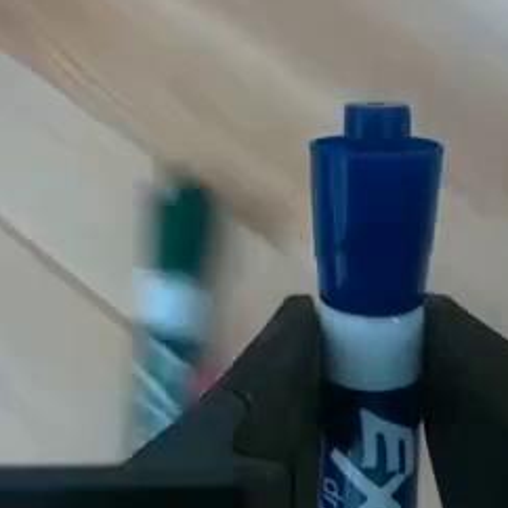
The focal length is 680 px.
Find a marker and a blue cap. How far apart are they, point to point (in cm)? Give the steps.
Marker: at (171, 290), depth: about 18.8 cm
Blue cap: at (372, 164), depth: about 8.4 cm
Gap across the image: about 5.3 cm
Depth gap = 18.8 - 8.4 = 10.4 cm
Straight-line distance = sqrt(gap across the image^2 + depth gap^2) = sqrt(5.3^2 + 10.4^2) = 11.7 cm
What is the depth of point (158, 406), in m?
0.191
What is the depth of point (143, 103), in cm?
19.8
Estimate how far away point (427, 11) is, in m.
0.175
